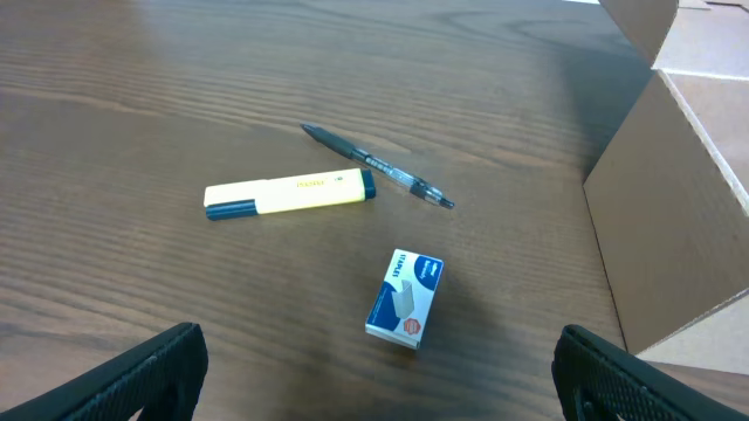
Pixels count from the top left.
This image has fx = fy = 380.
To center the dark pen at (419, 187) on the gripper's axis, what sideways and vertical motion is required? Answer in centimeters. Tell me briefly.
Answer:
Move the gripper 3.1 centimeters right and 3.5 centimeters down.
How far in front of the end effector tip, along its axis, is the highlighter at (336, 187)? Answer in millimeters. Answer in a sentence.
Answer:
The gripper's remaining advance to be level with the highlighter at (336, 187) is 176 millimeters.
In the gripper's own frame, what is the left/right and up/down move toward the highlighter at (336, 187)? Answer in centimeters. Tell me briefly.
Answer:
Move 2.8 centimeters left and 3.1 centimeters down.
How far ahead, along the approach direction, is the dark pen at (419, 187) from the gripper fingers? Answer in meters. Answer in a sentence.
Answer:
The forward offset of the dark pen at (419, 187) from the gripper's fingertips along the approach axis is 0.187 meters.
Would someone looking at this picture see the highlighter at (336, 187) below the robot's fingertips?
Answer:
No.
